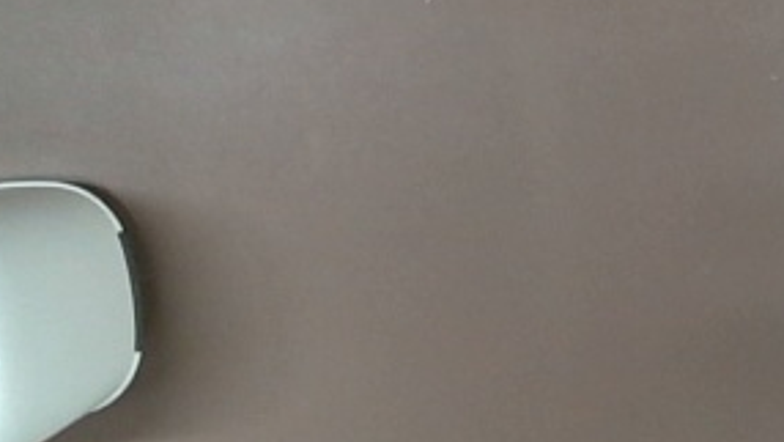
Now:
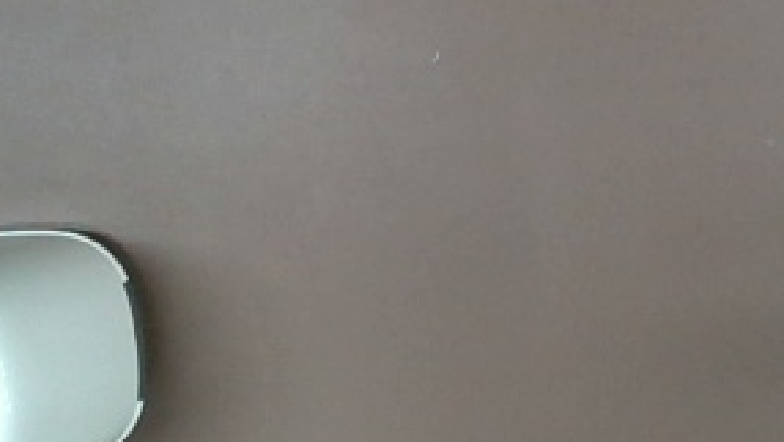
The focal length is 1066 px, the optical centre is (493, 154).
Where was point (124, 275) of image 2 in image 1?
[119, 226]
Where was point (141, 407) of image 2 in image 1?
[139, 358]
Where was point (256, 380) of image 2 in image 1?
[254, 330]
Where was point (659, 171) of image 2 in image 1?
[660, 109]
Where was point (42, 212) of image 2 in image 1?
[36, 164]
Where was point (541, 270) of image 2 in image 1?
[541, 213]
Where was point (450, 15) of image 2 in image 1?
out of view
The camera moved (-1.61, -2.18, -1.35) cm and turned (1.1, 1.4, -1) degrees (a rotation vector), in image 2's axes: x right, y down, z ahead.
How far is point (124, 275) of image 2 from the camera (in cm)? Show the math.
Same point in image 1: (119, 226)
Lens distortion: small
Without the rotation = (119, 226) rotated by (-1.1, -1.4, 1) degrees = (88, 240)
Shift in x = 88 - 124 = -36 px
Pixels from centre = 88 - 493 = -405 px
Depth = (focal length × move right - pixels from centre × move ahead) / shift = (1066 × (-1.61) - (-405) × (-1.35)) / (-36) = (-1716.26 - 546.75) / (-36) = -2263.01 / (-36) = 62.9 cm
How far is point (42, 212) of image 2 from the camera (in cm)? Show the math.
Same point in image 1: (36, 164)
Lens distortion: small
Without the rotation = (36, 164) rotated by (-1.1, -1.4, 1) degrees = (4, 176)
Shift in x = 4 - 42 = -38 px
Pixels from centre = 4 - 493 = -489 px
Depth = (focal length × move right - pixels from centre × move ahead) / shift = (1066 × (-1.61) - (-489) × (-1.35)) / (-38) = (-1716.26 - 660.15) / (-38) = -2376.41 / (-38) = 62.5 cm
